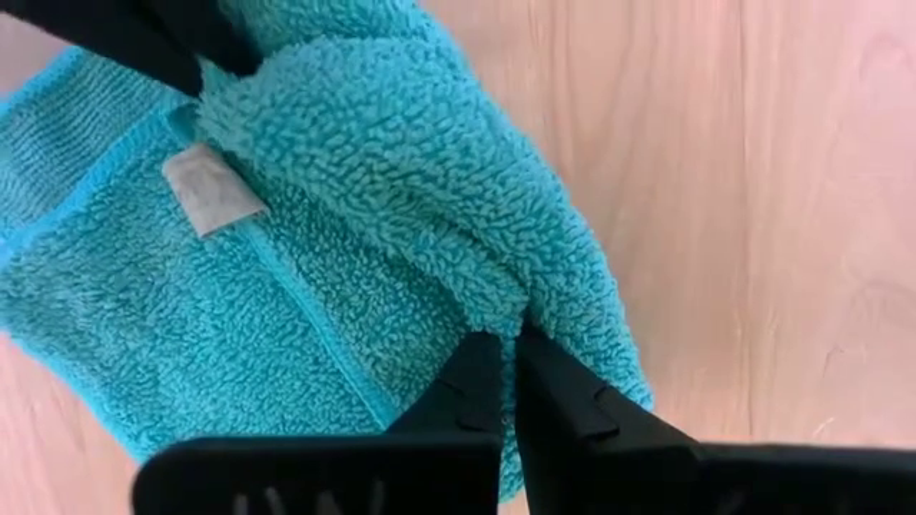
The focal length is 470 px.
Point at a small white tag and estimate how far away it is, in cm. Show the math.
Location: (218, 200)
Edges: (189, 148), (232, 222)
Apparent span = √((232 − 189)² + (222 − 148)²) = 86 px
Real span ≈ 2.1 cm
Distance = focal length × real span ÷ apparent span = 470 × 2.1 ÷ 86 = 11.5 cm
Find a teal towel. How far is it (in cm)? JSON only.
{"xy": [275, 328], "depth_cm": 11.7}
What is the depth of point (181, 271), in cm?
11.8
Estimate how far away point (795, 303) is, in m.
0.11
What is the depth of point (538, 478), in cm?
7.9
